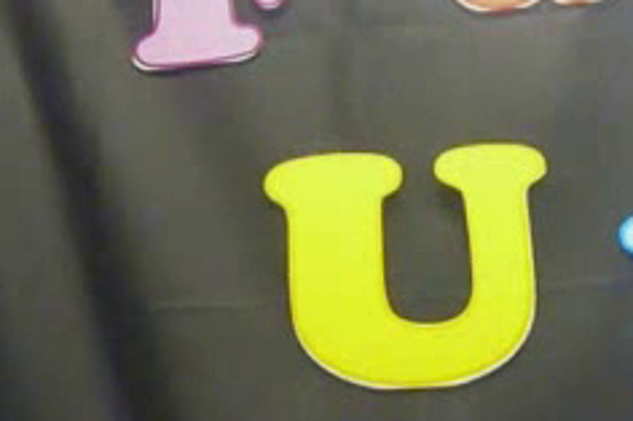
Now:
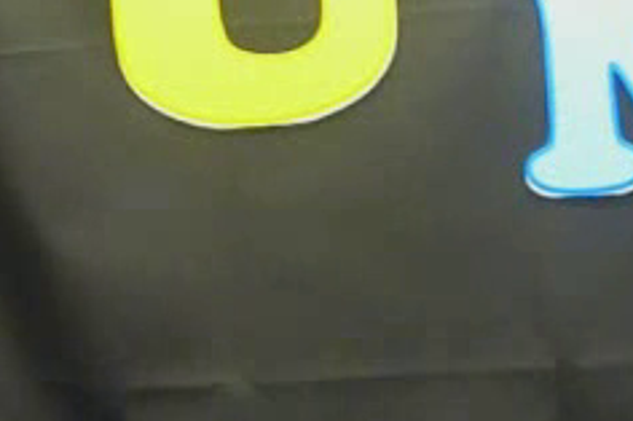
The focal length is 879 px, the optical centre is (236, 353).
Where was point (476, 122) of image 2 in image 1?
[600, 382]
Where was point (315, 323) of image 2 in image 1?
out of view
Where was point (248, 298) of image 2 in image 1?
out of view
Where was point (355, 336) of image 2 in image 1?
out of view
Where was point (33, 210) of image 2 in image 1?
out of view
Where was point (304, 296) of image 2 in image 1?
out of view
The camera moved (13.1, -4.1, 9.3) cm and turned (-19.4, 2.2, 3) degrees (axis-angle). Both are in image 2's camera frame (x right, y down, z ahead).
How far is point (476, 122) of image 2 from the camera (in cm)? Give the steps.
Same point in image 1: (600, 382)
Lens distortion: too large to triangulate
Depth by eye ≈ 76.2 cm
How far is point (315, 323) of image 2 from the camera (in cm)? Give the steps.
Same point in image 1: out of view, so can't triangulate
Depth by eye ≈ 84.2 cm
